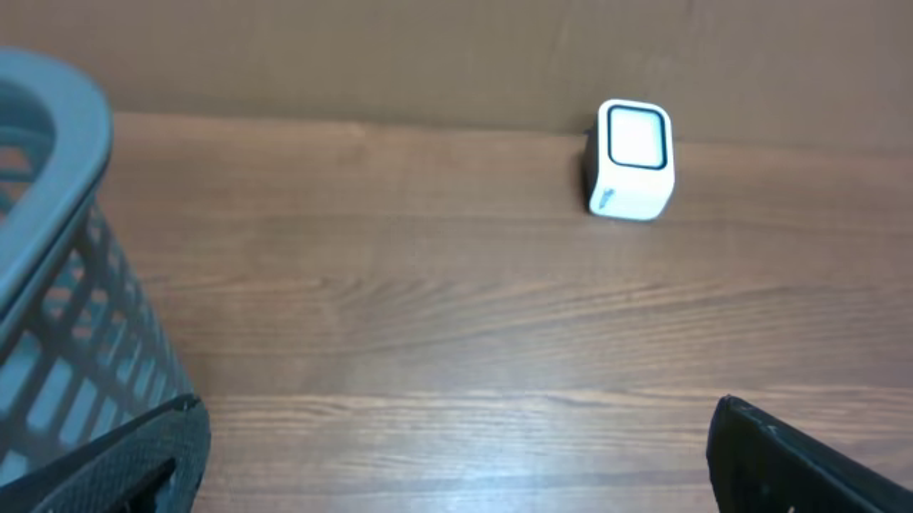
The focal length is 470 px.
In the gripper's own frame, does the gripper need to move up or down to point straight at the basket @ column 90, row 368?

down

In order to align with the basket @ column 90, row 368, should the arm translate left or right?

left

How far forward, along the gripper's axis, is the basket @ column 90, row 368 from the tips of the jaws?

8.7 centimeters

